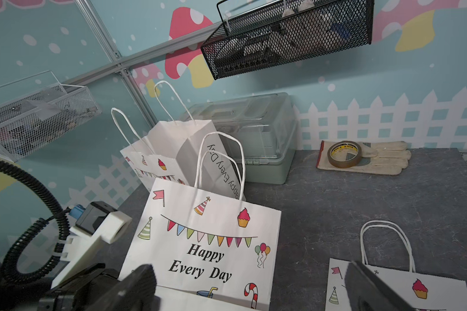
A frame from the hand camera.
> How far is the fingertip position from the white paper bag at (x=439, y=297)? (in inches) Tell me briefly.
It measures 16.2 inches.
